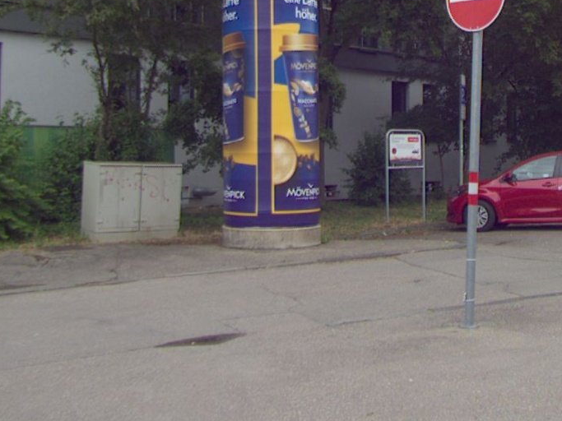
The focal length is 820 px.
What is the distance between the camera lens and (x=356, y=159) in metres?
20.2

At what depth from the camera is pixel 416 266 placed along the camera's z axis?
1003 centimetres

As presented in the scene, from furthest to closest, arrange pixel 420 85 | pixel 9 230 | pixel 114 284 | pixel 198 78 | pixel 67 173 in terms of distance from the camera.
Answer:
pixel 420 85 → pixel 198 78 → pixel 67 173 → pixel 9 230 → pixel 114 284

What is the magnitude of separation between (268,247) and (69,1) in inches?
169

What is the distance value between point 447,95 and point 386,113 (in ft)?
6.58

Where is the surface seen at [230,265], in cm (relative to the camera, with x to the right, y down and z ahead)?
(-59, 63, 1017)

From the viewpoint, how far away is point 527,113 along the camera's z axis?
22192 millimetres

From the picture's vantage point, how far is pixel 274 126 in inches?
447

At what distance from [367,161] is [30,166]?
8.51m

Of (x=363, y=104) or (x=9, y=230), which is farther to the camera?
(x=363, y=104)

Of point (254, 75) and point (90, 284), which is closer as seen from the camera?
point (90, 284)

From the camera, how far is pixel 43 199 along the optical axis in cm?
1305

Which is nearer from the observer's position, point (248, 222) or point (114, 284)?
point (114, 284)

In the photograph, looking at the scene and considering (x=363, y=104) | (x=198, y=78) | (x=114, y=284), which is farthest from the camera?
(x=363, y=104)

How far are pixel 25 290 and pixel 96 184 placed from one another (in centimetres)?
387

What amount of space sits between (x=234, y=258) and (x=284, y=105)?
2.25 m

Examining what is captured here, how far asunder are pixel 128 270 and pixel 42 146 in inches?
225

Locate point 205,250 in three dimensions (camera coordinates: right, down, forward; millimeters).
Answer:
(-979, 497, 11038)

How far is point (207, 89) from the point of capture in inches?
611

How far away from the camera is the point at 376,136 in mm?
20418

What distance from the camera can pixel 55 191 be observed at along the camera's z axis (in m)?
14.1

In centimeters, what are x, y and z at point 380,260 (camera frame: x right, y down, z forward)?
(129, 61, 1052)

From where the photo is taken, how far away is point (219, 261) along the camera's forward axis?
1040 centimetres
